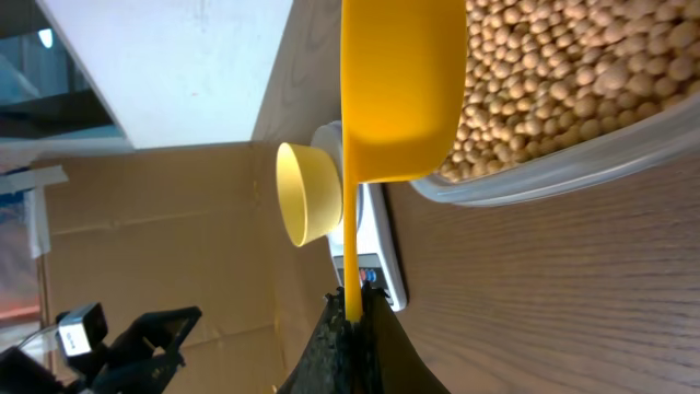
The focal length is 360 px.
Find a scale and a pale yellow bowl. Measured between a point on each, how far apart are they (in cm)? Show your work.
Scale: pixel (377, 262), depth ≈ 36.3 cm
Pale yellow bowl: pixel (310, 192), depth ≈ 35.5 cm
Offset in the image plane ≈ 9.9 cm
Depth offset = 36.3 - 35.5 = 0.8 cm
Straight-line distance = sqrt(offset in the image plane^2 + depth offset^2) = sqrt(9.9^2 + 0.8^2) = 9.9 cm
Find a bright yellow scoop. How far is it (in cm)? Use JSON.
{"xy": [405, 34], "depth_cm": 9.0}
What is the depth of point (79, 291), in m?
0.968
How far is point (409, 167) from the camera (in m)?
0.099
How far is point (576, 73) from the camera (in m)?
0.133
